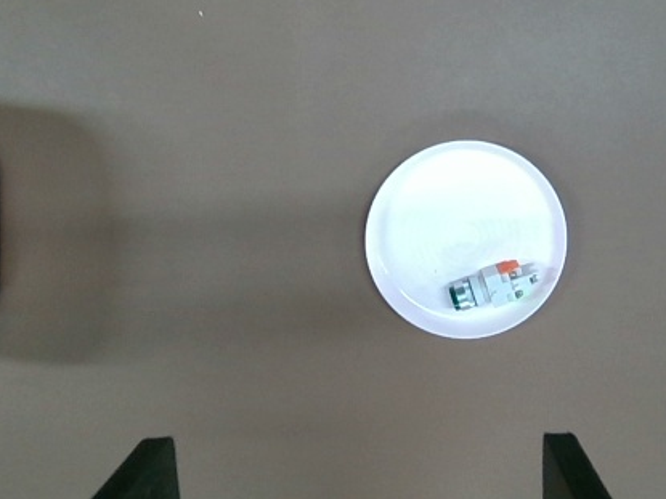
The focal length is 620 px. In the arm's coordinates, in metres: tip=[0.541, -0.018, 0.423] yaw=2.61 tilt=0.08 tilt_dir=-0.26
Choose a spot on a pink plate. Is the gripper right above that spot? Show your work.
Pink plate: pixel (446, 212)
Spot straight below the gripper: (418, 222)
Error right in the image ≈ 0.026 m
Error up in the image ≈ 0.009 m
Image right, in the arm's axes = (cos(yaw), sin(yaw)) = (cos(2.61), sin(2.61)) = (-0.862, 0.507)
Image up, in the arm's axes = (-sin(yaw), cos(yaw)) = (-0.507, -0.862)
Move = error right * image right + error up * image up = 0.026 * (-0.862, 0.507) + 0.009 * (-0.507, -0.862) = (-0.027, 0.005) m
New position = tip + move = (0.541, -0.018) + (-0.027, 0.005) = (0.514, -0.013) m
Distance to move = sqrt((-0.027)^2 + 0.005^2) = 0.027 m
Lined up (within 0.02 m)? 0.027 >= 0.02, so no
